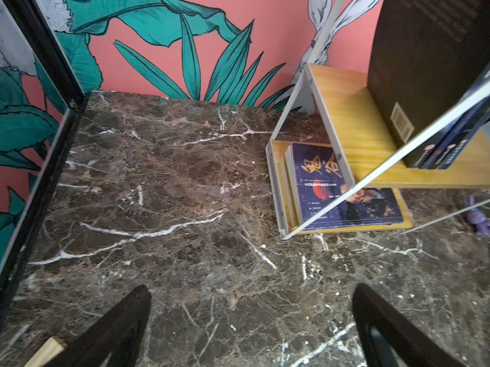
the book at [438, 41] distance along gripper axis - 144 mm
the book at [438, 41] L/R - right
